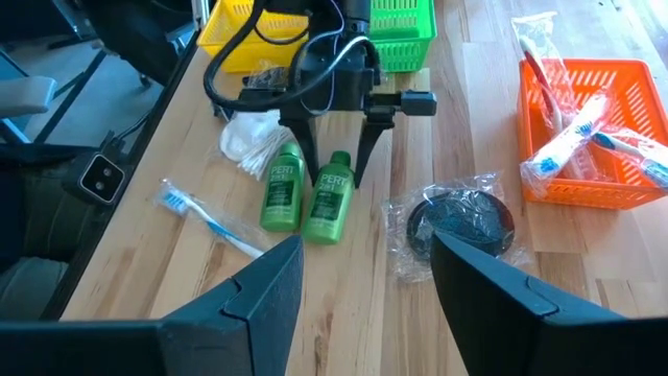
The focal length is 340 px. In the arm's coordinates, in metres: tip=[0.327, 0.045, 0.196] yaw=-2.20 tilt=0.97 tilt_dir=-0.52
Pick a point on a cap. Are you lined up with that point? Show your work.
Cap: at (339, 158)
Spot straight below the gripper: (393, 349)
Offset right in the image ~ -0.041 m
Offset up in the image ~ 0.182 m
Image right, in the arm's axes = (cos(yaw), sin(yaw)) = (cos(-2.20), sin(-2.20)) = (-0.589, -0.808)
Image up, in the arm's axes = (-sin(yaw), cos(yaw)) = (0.808, -0.589)
Move = offset right * image right + offset up * image up = -0.041 * (-0.589, -0.808) + 0.182 * (0.808, -0.589) = (0.171, -0.074) m
New position = tip + move = (0.327, 0.045) + (0.171, -0.074) = (0.498, -0.029) m
Length of the move = sqrt(0.171**2 + (-0.074)**2) = 0.186 m
Lined up (within 0.02 m)? 0.186 >= 0.02, so no
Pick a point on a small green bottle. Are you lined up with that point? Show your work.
Small green bottle: at (282, 205)
Spot straight below the gripper: (393, 349)
Offset right in the image ~ -0.097 m
Offset up in the image ~ 0.128 m
Image right, in the arm's axes = (cos(yaw), sin(yaw)) = (cos(-2.20), sin(-2.20)) = (-0.589, -0.808)
Image up, in the arm's axes = (-sin(yaw), cos(yaw)) = (0.808, -0.589)
Move = offset right * image right + offset up * image up = -0.097 * (-0.589, -0.808) + 0.128 * (0.808, -0.589) = (0.161, 0.003) m
New position = tip + move = (0.327, 0.045) + (0.161, 0.003) = (0.488, 0.048) m
Length of the move = sqrt(0.161**2 + 0.003**2) = 0.161 m
Lined up (within 0.02 m)? 0.161 >= 0.02, so no
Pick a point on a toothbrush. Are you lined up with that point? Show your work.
Toothbrush: at (174, 198)
Spot straight below the gripper: (393, 349)
Offset right in the image ~ -0.224 m
Offset up in the image ~ 0.151 m
Image right, in the arm's axes = (cos(yaw), sin(yaw)) = (cos(-2.20), sin(-2.20)) = (-0.589, -0.808)
Image up, in the arm's axes = (-sin(yaw), cos(yaw)) = (0.808, -0.589)
Move = offset right * image right + offset up * image up = -0.224 * (-0.589, -0.808) + 0.151 * (0.808, -0.589) = (0.254, 0.092) m
New position = tip + move = (0.327, 0.045) + (0.254, 0.092) = (0.581, 0.137) m
Length of the move = sqrt(0.254**2 + 0.092**2) = 0.270 m
Lined up (within 0.02 m)? 0.270 >= 0.02, so no
